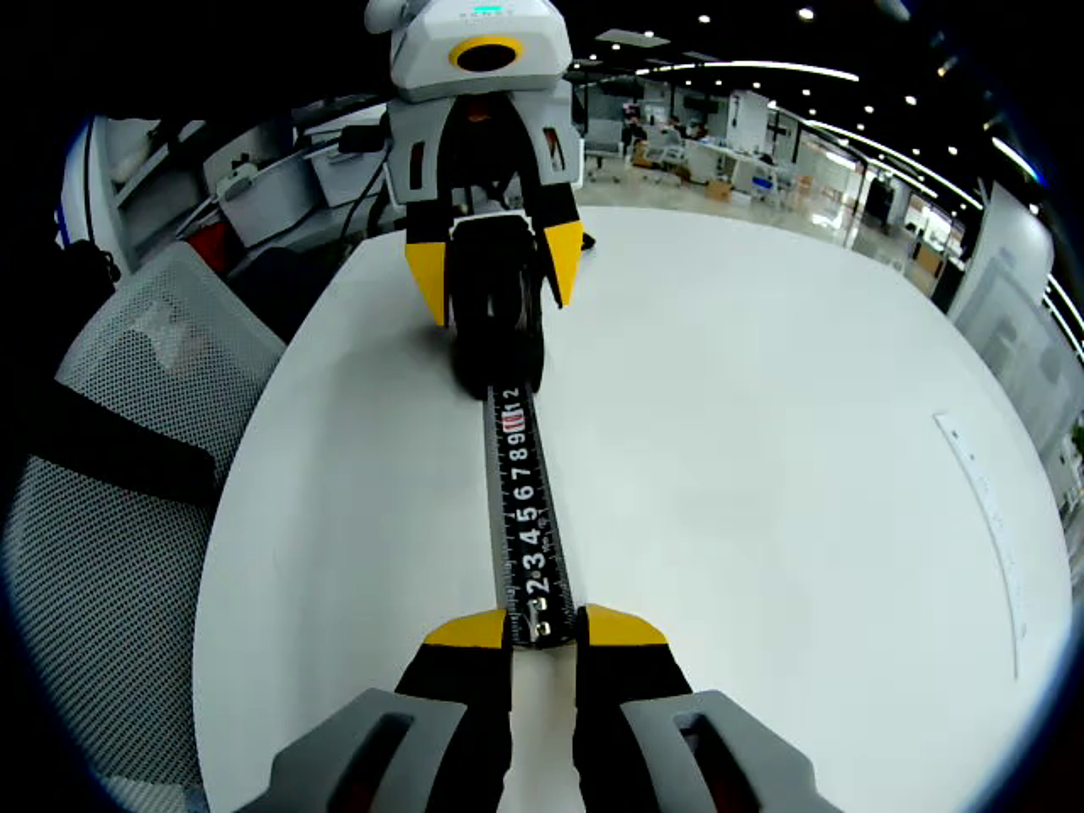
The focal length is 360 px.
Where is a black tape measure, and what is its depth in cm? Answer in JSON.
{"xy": [539, 605], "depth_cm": 11.4}
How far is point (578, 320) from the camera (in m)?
0.239
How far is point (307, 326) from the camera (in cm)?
26.8
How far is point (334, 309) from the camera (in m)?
0.281
